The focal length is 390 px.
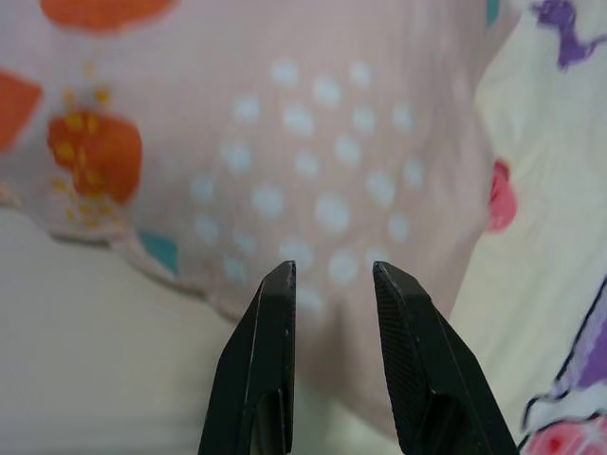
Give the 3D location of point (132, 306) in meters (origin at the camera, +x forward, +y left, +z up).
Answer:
(0.288, 0.132, -0.064)

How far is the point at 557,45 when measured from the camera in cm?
43.7

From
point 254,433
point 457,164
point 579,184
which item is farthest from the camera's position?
point 579,184

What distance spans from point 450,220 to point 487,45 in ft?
0.78

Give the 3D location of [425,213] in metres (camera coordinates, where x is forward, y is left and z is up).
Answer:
(0.205, -0.065, 0.005)

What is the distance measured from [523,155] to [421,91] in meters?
0.17

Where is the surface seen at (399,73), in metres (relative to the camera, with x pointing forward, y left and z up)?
(0.215, -0.054, 0.085)

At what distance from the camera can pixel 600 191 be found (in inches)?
12.23

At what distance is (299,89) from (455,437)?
0.17 meters

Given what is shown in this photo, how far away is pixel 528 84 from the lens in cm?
39.2

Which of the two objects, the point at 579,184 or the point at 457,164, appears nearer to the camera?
the point at 457,164

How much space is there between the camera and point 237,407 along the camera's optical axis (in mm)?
65

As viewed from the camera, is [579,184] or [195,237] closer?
[195,237]

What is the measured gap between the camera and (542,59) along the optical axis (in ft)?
1.38

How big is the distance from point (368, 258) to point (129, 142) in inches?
5.58

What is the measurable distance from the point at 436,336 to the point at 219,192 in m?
0.15

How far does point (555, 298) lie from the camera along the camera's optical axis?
0.848 feet

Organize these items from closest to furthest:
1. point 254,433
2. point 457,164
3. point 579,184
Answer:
point 254,433, point 457,164, point 579,184

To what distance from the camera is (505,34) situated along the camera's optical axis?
38.5cm

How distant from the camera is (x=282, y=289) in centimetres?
9.2

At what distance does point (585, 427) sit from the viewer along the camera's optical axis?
0.23 meters

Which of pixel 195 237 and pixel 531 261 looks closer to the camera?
pixel 195 237

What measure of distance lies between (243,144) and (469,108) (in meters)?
0.16
